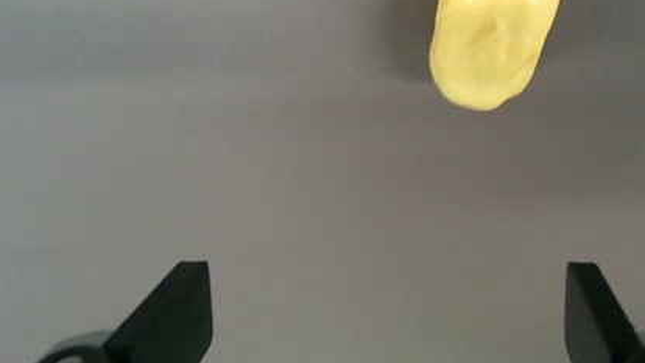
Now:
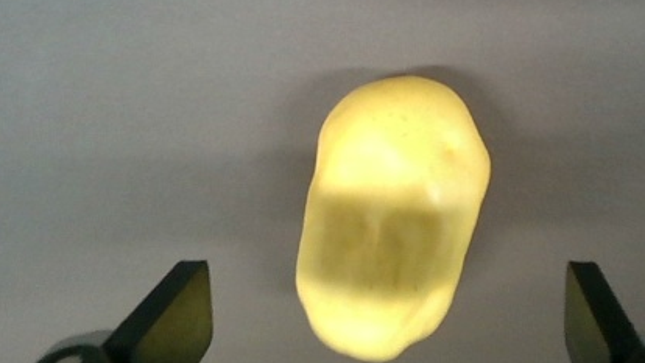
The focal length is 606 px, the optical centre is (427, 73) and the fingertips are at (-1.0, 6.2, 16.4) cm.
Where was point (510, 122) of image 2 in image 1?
out of view
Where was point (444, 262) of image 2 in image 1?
[533, 43]
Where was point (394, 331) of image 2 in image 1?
[498, 90]
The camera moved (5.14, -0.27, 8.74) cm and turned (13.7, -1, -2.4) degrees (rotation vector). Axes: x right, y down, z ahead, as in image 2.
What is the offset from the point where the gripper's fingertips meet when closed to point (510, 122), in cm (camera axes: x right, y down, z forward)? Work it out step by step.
Match in image 1: out of view, so can't triangulate
Depth by eye: about 22.1 cm
Right of the camera = (x - centre x) * depth / focal length = (510 - 427) * 22.1 / 606 = 3.0 cm
Down from the camera = (y - centre y) * depth / focal length = (122 - 73) * 22.1 / 606 = 1.8 cm
Offset = (right, down, depth) - fingertips = (3.0, 1.8, 22.1) - (-1.0, 6.2, 16.4) = (4.0, -4.4, 5.7) cm
Would closing now pinch that exact spot? no
